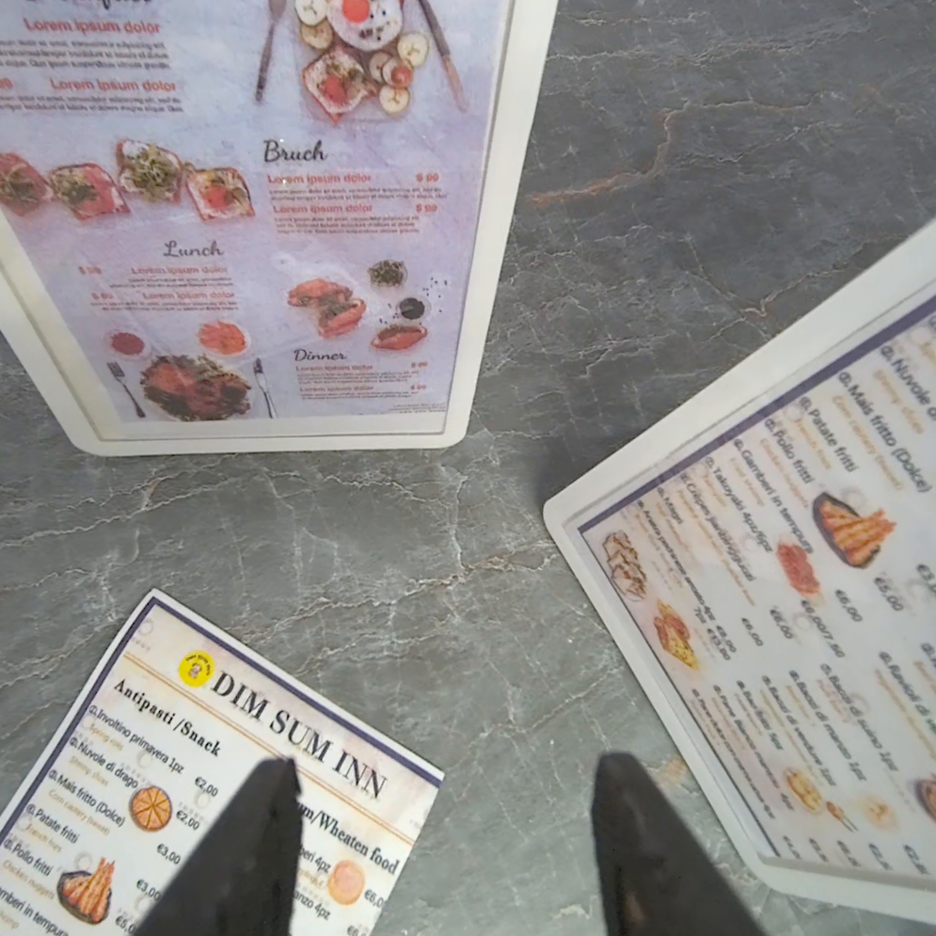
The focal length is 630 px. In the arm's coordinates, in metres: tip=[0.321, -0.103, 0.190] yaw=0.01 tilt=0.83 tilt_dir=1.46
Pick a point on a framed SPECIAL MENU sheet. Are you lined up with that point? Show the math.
Framed SPECIAL MENU sheet: at (197, 93)
Spot straight below the gripper: (376, 723)
Offset right in the picture ≈ -0.058 m
Offset up in the picture ≈ 0.145 m
Picture right, in the arm's axes = (cos(yaw), sin(yaw)) = (cos(0.01), sin(0.01)) = (1.000, 0.010)
Picture up, in the arm's axes = (-sin(yaw), cos(yaw)) = (-0.010, 1.000)
Move = offset right × picture right + offset up × picture up = -0.058 × (1.000, 0.010) + 0.145 × (-0.010, 1.000) = (-0.059, 0.144) m
New position = tip + move = (0.321, -0.103) + (-0.059, 0.144) = (0.262, 0.041) m
Distance to move = √((-0.059)² + 0.144²) = 0.156 m
Lined up (within 0.02 m)? 0.156 ≥ 0.02, so no
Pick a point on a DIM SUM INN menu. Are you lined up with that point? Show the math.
DIM SUM INN menu: at (184, 712)
Spot straight below the gripper: (376, 723)
Offset right in the picture ≈ -0.076 m
Offset up in the picture ≈ 0.005 m
Picture right, in the arm's axes = (cos(yaw), sin(yaw)) = (cos(0.01), sin(0.01)) = (1.000, 0.010)
Picture up, in the arm's axes = (-sin(yaw), cos(yaw)) = (-0.010, 1.000)
Move = offset right × picture right + offset up × picture up = -0.076 × (1.000, 0.010) + 0.005 × (-0.010, 1.000) = (-0.076, 0.004) m
New position = tip + move = (0.321, -0.103) + (-0.076, 0.004) = (0.245, -0.099) m
Distance to move = √((-0.076)² + 0.004²) = 0.076 m
Lined up (within 0.02 m)? 0.076 ≥ 0.02, so no
